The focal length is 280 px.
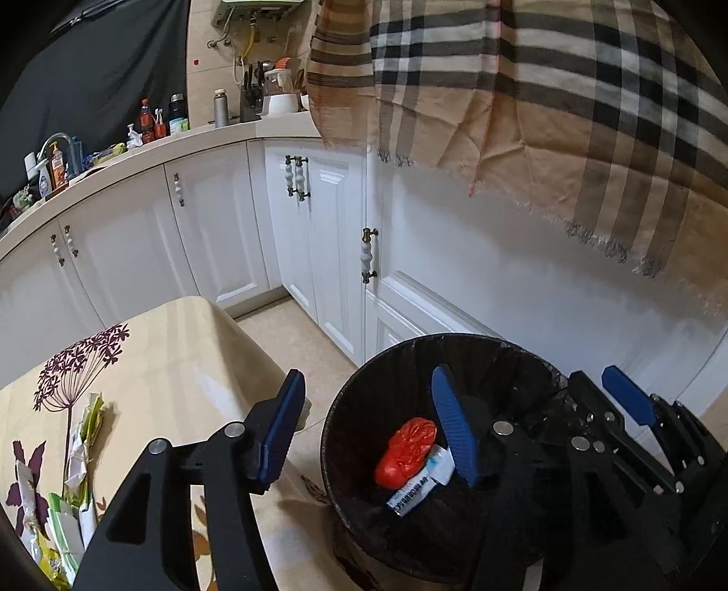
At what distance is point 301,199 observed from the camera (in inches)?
25.95

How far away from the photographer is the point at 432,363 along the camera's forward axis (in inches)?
12.71

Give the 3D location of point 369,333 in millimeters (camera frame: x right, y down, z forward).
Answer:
(4, 71, 689)

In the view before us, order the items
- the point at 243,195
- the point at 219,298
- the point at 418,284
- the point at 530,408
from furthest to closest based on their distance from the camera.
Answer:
the point at 219,298 > the point at 243,195 > the point at 418,284 > the point at 530,408

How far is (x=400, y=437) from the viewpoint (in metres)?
0.294

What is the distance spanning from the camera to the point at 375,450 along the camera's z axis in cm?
29.8

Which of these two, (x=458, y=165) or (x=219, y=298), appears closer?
(x=458, y=165)

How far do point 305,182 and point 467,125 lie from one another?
1.713 feet

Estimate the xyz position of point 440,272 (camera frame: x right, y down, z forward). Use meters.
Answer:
(0.112, -0.051, 0.422)

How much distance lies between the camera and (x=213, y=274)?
95.5 cm

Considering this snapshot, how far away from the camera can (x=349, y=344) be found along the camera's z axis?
0.821 metres

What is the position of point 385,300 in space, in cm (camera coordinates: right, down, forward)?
(3.5, -1.0, 57.4)

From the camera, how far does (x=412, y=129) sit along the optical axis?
0.279 metres

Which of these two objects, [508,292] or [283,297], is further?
[283,297]

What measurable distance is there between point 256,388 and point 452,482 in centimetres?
26.3

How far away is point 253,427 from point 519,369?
316 mm

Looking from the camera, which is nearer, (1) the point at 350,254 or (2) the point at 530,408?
(2) the point at 530,408

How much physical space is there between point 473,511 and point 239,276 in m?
1.082

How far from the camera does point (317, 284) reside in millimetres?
841

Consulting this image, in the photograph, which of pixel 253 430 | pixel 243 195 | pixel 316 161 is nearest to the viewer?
pixel 253 430

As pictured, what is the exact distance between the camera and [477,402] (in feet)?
0.290

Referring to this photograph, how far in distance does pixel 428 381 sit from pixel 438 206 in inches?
9.48

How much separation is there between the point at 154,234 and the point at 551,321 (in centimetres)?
107.0
